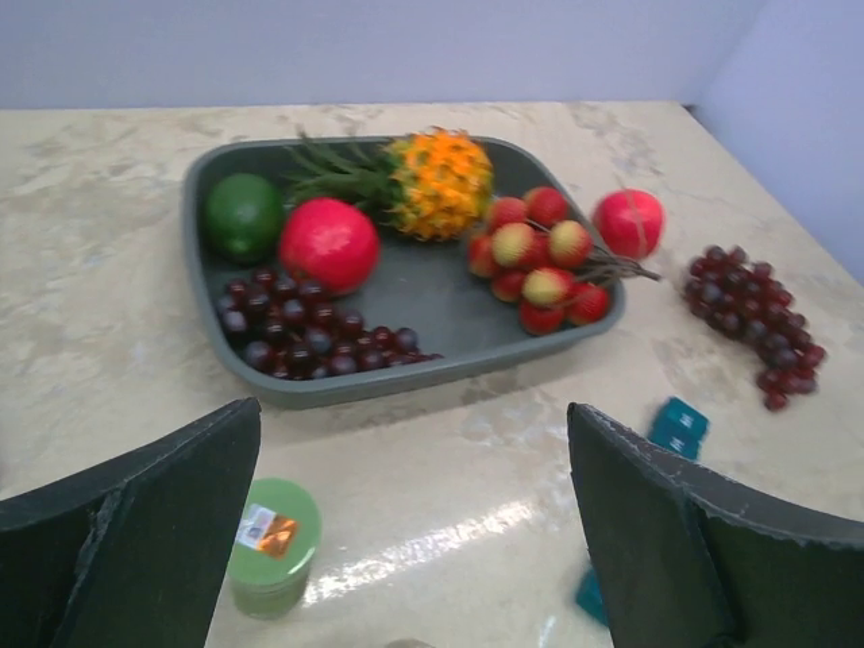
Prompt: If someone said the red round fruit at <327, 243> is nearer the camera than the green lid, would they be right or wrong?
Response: wrong

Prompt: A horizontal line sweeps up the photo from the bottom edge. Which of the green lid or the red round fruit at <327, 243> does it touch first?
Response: the green lid

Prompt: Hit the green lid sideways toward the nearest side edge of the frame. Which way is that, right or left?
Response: left

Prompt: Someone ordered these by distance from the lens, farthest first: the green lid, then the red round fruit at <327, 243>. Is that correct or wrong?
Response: wrong

